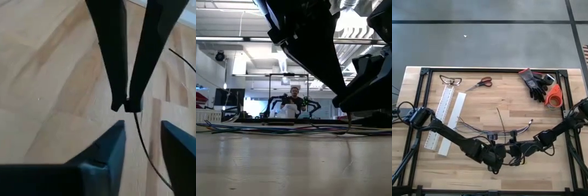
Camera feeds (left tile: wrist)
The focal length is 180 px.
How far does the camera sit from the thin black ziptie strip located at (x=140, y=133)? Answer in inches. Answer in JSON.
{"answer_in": 6.1}
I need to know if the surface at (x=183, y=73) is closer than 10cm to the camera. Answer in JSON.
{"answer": false}
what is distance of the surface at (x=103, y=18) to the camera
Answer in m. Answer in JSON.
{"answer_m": 0.071}
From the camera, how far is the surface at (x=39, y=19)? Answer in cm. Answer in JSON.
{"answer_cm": 24.3}
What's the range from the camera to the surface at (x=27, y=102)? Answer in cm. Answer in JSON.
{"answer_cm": 16.2}
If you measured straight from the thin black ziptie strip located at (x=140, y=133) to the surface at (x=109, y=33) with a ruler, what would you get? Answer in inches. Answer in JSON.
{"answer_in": 4.2}
